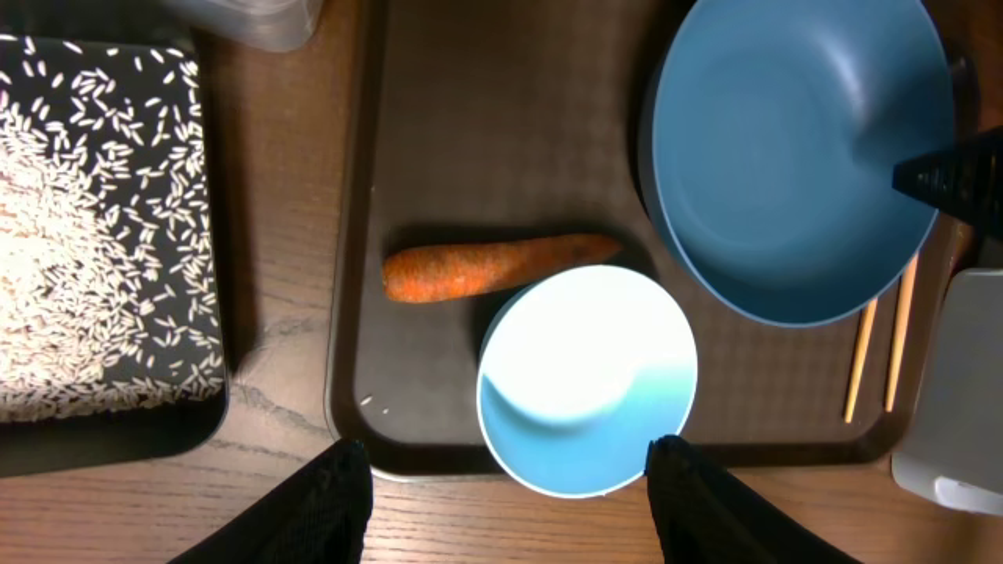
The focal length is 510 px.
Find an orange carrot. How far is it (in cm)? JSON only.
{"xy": [494, 268], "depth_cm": 25.7}
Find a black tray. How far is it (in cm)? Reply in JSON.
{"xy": [93, 235], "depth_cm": 22.8}
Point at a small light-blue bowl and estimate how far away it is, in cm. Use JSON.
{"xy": [588, 376], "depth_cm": 30.6}
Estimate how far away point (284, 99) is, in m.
0.245
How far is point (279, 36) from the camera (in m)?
0.225
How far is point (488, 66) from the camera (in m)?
0.267
